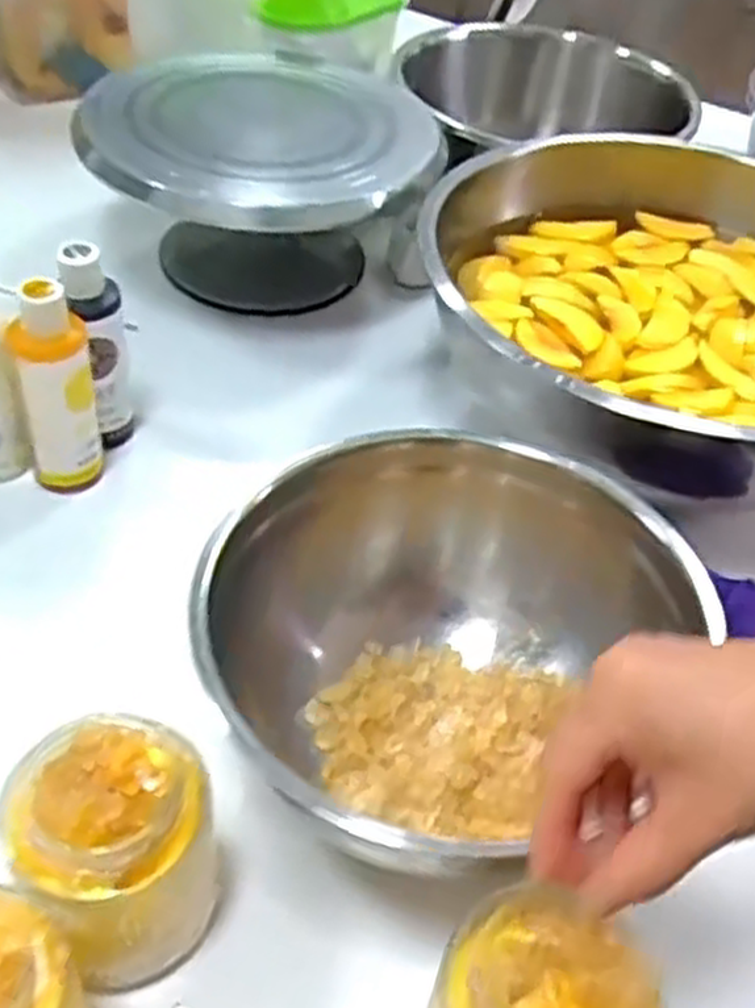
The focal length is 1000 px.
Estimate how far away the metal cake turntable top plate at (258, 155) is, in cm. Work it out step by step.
Edge pixels: (73, 146), (447, 146)
True size ≈ 31.2 cm
Size in the image = 447 - 73 = 374 px
Distance = focal length × true size / size in the image = 1000 × 31.2 / 374 = 83.4 cm
